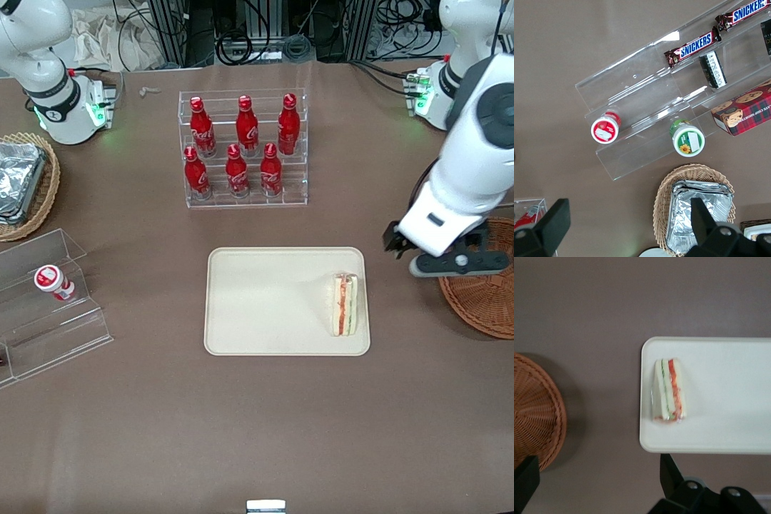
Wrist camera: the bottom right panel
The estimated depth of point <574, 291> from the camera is 44 cm.
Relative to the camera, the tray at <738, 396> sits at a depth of 49 cm.
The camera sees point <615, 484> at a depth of 51 cm.
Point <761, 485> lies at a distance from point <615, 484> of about 36 cm.
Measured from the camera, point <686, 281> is 45 cm away.
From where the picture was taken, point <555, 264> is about 44 cm away.
